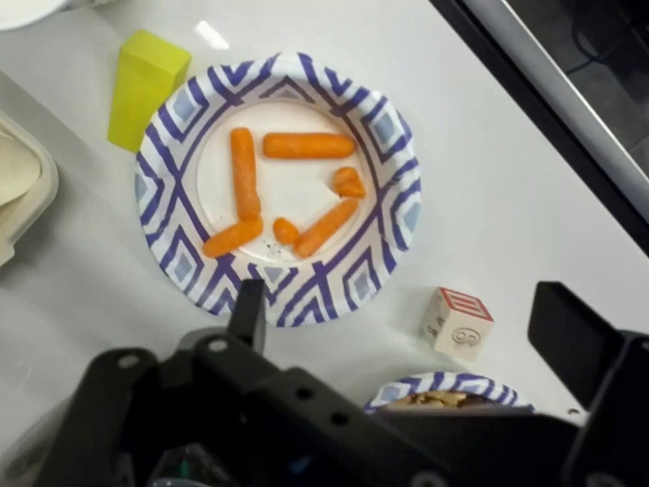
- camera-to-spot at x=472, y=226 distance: 0.309 m
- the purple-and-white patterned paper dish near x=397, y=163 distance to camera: 0.254 m
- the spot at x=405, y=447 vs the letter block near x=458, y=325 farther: the letter block near x=458, y=325
